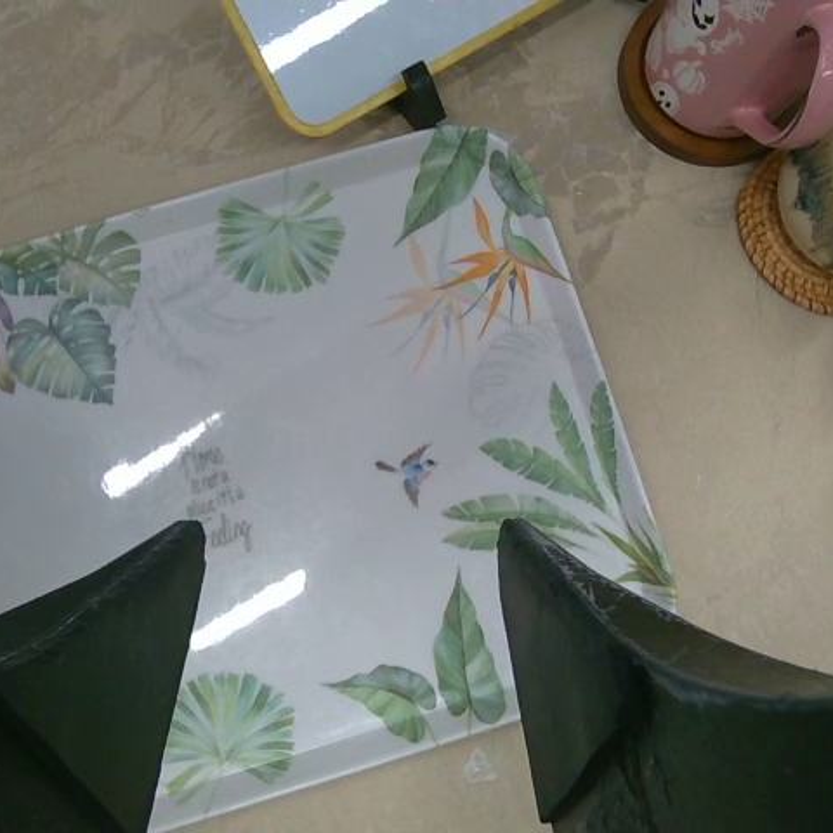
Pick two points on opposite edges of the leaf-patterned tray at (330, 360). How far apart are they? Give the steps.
Real size: about 31.0 cm
Edges: (123, 218), (299, 787)
Size in pixels = sqrt((299 - 123)^2 + (787 - 218)^2) = 596 px
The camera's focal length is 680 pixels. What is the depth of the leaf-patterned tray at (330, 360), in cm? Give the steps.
Depth = focal length * real size / size in pixels = 680 * 31.0 / 596 = 35.4 cm
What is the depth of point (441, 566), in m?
0.35
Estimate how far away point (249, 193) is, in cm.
37.2
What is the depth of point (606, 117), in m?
0.39
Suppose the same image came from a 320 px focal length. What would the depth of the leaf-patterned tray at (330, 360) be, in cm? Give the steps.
Depth = focal length * real size / size in pixels = 320 * 31.0 / 596 = 16.6 cm
